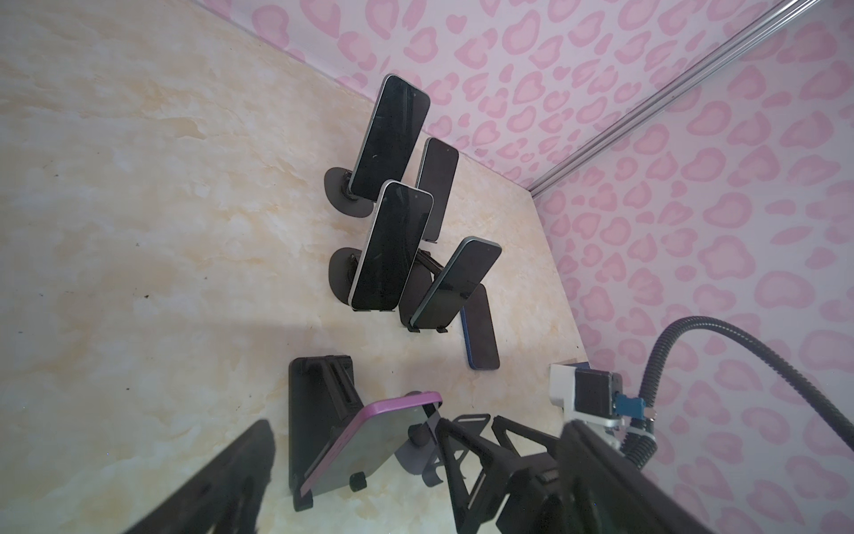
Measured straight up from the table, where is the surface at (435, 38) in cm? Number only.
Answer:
14.4
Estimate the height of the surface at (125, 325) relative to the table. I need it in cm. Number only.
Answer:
0.0
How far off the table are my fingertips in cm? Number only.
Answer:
25.1
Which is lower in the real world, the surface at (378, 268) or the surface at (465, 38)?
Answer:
surface at (378, 268)
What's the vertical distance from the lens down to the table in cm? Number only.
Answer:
33.7
